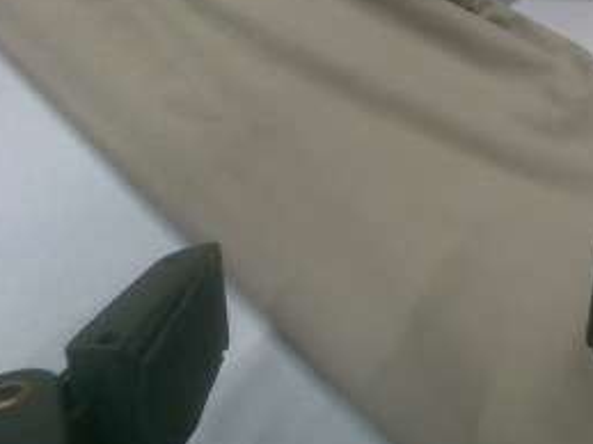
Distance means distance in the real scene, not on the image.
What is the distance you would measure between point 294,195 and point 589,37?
143mm

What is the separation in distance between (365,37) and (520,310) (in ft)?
0.384

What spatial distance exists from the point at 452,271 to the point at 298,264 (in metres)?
0.043

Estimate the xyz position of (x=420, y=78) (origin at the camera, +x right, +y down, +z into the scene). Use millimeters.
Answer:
(45, -52, 178)

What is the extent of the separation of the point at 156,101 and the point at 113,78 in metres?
0.019

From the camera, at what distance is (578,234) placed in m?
0.141

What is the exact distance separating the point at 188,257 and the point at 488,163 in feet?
0.351

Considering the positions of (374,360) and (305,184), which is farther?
(305,184)

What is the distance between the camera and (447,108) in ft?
0.555

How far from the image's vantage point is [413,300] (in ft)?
0.432

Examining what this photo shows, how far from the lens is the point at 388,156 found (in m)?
0.158

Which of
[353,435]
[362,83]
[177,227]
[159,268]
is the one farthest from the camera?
[362,83]

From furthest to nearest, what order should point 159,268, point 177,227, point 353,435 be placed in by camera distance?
point 177,227, point 353,435, point 159,268

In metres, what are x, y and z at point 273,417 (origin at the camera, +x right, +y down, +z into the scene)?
(-0.005, 0.046, 0.117)

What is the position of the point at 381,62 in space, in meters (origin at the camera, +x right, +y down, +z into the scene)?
(0.031, -0.058, 0.182)

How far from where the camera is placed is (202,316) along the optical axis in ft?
0.285

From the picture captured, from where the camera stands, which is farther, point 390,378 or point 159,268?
point 390,378

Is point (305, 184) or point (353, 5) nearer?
point (305, 184)

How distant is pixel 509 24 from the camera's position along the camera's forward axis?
19.4 centimetres

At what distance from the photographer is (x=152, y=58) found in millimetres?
184

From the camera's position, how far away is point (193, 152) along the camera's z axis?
160 millimetres

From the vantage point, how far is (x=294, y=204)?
5.86 inches

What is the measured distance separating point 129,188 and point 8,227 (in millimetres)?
33
